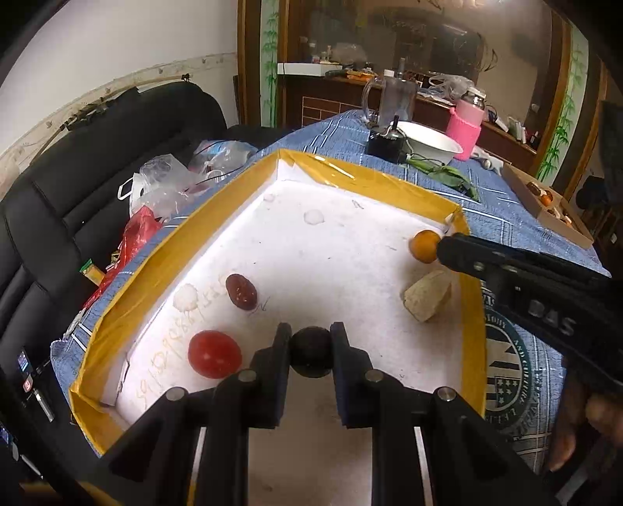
Q: Quick check: is the oval red date narrow enough for fingers that open to 0.93 cm?
A: nope
Q: With the tomato at (x=214, y=353) as the destination, does the orange at (x=424, y=245) travel closer to the camera or farther from the camera?
A: closer
Q: Measured from the camera's view, what's the offset of the oval red date at (x=241, y=291) from the orange at (x=424, y=245) in left/right, up/down and forward/back?
A: left: 16 cm, then down: 4 cm, then back: 5 cm
Q: which way does the orange at (x=424, y=245) move in the image to get to the tomato at (x=214, y=353), up or down?
A: down
Q: Horizontally in the photo, is the path from the orange at (x=424, y=245) to the tomato at (x=214, y=353) to the right or to the left?
A: left
